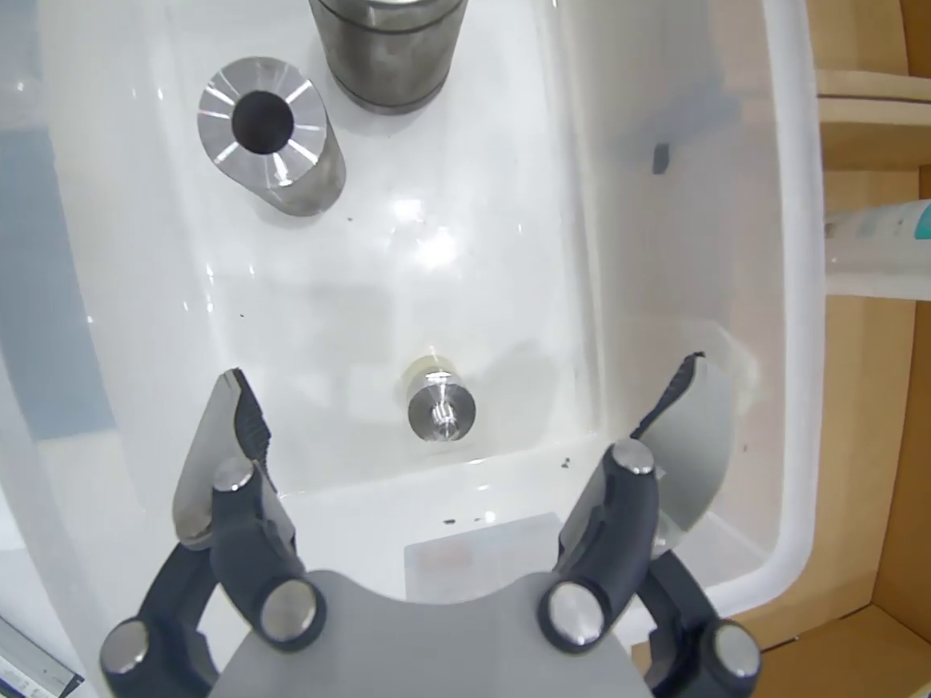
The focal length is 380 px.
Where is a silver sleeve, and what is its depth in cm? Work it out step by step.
Pixel: (270, 138)
Endpoints: (217, 167), (326, 112)
Span in pixels = sqrt((326 - 217)^2 + (167 - 112)^2) = 122 px
True span ≈ 3.6 cm
Depth = focal length * true span / span in pixels = 380 * 3.6 / 122 = 11.2 cm
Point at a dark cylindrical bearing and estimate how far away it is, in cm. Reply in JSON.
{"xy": [387, 22], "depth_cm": 9.9}
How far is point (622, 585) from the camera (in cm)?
6.5
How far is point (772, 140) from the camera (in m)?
0.086
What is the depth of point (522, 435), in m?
0.194
